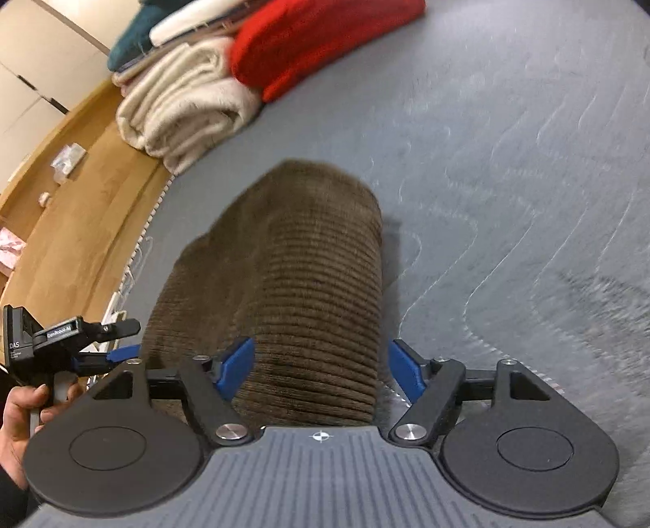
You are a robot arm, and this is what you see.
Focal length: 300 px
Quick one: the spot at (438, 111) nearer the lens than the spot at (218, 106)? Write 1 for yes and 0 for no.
1
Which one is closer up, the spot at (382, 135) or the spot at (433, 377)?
the spot at (433, 377)
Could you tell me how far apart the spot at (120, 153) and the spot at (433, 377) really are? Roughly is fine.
approx. 1.26 metres
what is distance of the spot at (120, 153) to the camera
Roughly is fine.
approx. 0.90 metres
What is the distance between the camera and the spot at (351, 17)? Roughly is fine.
approx. 0.54 metres
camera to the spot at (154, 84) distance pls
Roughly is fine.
approx. 0.76 metres
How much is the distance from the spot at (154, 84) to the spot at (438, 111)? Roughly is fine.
approx. 0.95 metres
